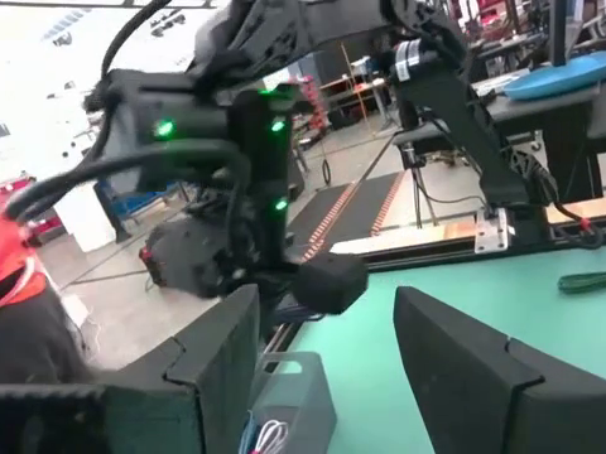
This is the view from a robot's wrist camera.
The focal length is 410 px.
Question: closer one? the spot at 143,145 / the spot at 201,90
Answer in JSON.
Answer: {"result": "spot at 143,145"}

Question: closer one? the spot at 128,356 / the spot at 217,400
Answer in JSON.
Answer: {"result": "spot at 217,400"}

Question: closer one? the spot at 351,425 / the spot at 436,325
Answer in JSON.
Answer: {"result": "spot at 436,325"}

